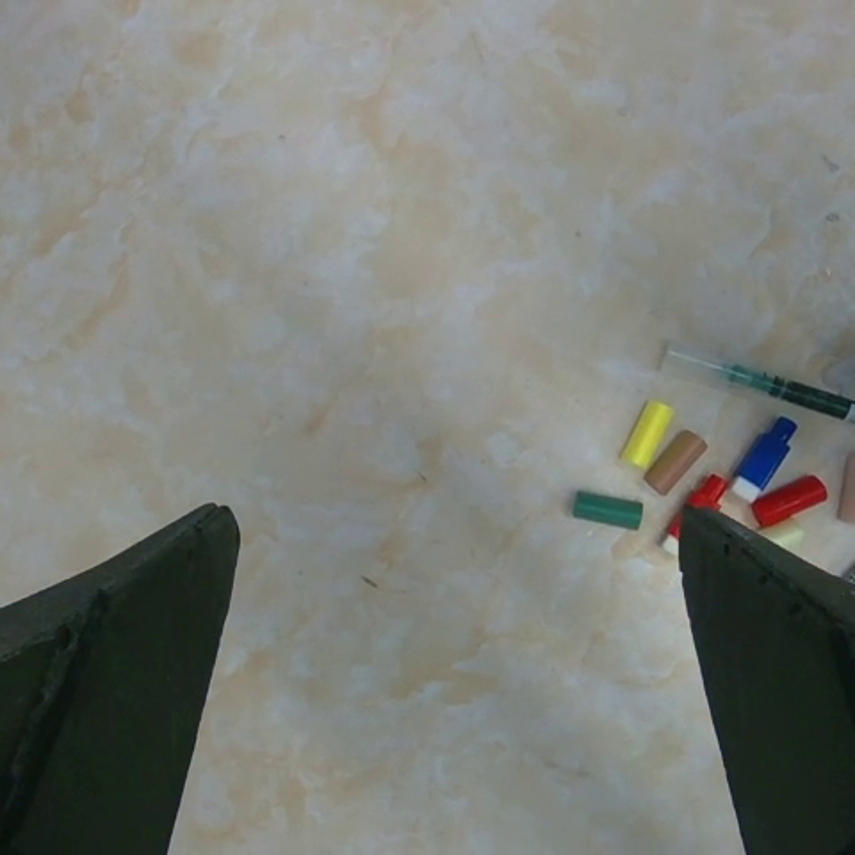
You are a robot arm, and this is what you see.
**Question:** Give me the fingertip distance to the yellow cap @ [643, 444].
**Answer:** ~8.5 inches

